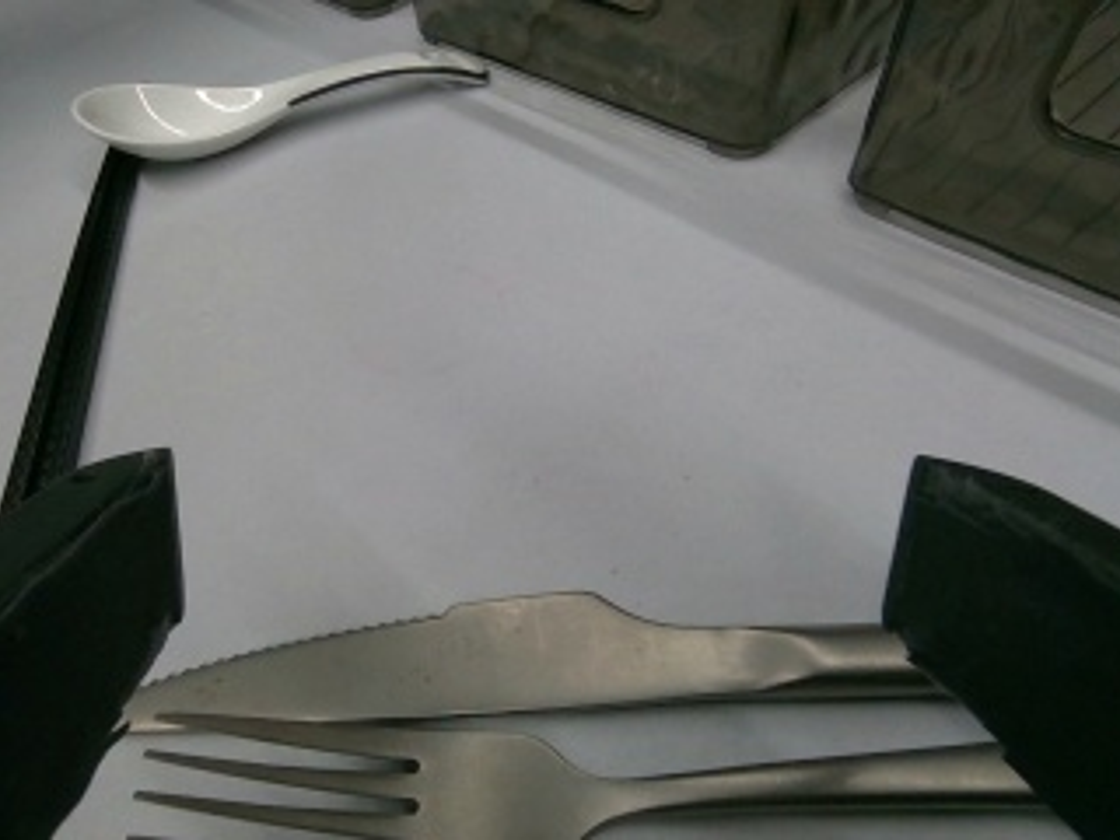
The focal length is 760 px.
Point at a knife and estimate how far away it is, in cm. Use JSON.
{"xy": [540, 652], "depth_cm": 12.9}
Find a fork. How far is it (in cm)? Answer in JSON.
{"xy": [488, 785], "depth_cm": 11.6}
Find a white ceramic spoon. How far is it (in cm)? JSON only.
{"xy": [162, 120], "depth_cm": 25.0}
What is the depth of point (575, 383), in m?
0.168
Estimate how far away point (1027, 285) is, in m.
0.170
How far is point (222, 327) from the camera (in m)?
0.196
